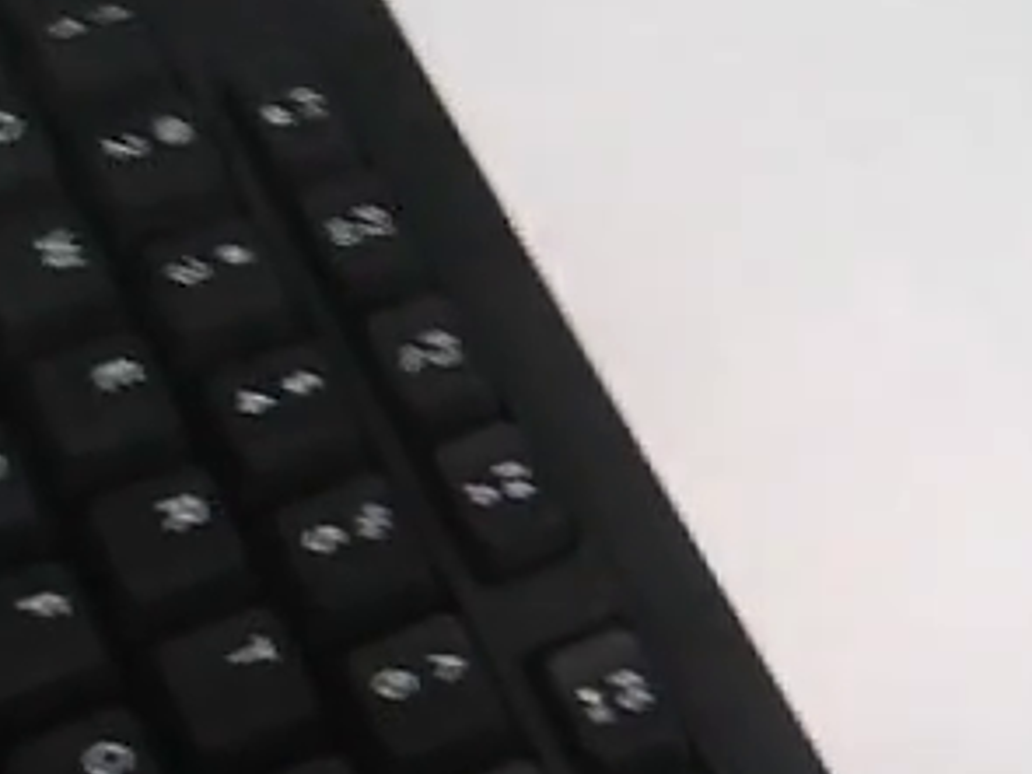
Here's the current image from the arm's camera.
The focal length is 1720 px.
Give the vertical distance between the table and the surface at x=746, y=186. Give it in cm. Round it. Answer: 0 centimetres
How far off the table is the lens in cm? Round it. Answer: 21 centimetres
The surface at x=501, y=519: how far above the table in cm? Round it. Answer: 2 centimetres
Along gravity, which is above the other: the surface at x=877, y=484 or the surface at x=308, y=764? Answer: the surface at x=308, y=764
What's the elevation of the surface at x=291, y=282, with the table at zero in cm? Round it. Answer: 2 centimetres
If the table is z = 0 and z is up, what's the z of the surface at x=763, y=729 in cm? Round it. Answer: 2 centimetres
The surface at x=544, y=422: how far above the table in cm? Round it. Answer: 2 centimetres
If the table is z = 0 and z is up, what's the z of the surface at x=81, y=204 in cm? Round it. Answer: 2 centimetres
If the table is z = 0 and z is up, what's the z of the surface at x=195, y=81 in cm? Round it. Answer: 2 centimetres
